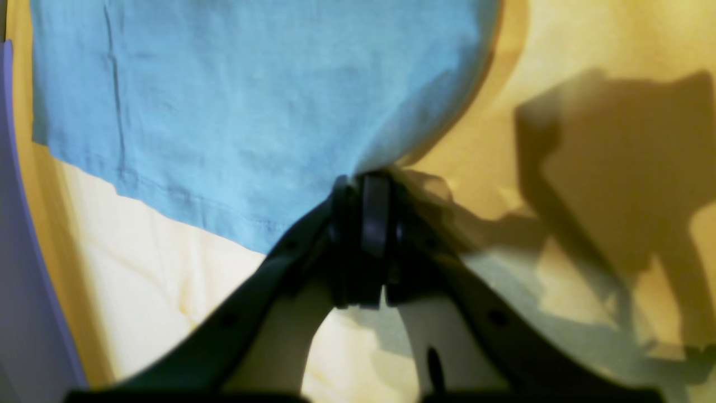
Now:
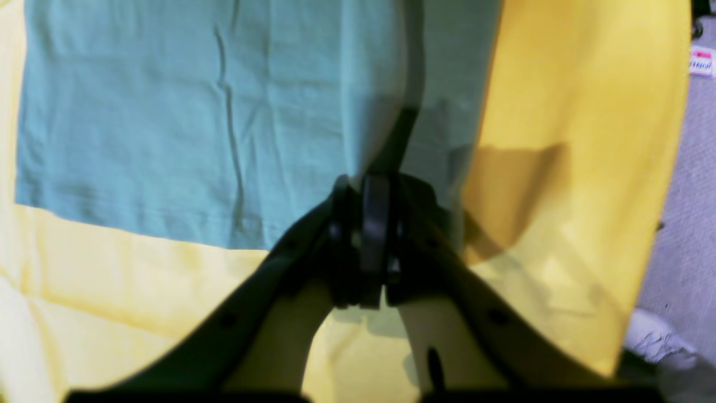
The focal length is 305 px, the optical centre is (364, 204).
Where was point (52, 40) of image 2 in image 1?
out of view
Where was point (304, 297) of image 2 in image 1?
on the gripper
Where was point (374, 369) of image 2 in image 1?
out of view
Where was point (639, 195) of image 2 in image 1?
out of view
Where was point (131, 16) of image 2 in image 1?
out of view
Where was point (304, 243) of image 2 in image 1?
on the gripper
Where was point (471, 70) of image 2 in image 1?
out of view
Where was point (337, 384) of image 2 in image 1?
out of view
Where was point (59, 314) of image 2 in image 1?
hidden
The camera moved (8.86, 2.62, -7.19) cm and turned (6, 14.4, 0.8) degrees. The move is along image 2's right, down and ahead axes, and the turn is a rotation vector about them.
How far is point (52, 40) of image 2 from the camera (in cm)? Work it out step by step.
Match in image 1: out of view, so can't triangulate
Depth ≈ 18.5 cm
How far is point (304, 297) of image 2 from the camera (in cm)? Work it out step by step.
Match in image 1: it moves with the camera, so can't triangulate
Depth ≈ 8.0 cm
